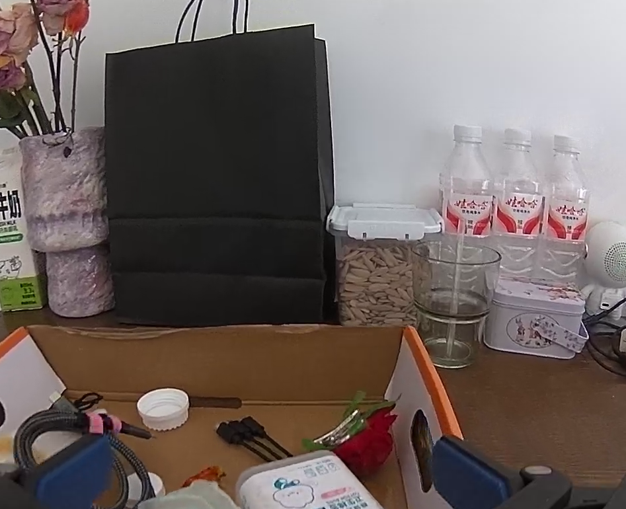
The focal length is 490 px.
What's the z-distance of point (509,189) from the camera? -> 0.528m
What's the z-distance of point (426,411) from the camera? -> 0.288m
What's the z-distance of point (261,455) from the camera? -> 0.315m
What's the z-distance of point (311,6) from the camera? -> 0.551m
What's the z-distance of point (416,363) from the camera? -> 0.330m
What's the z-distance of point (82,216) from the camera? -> 0.546m
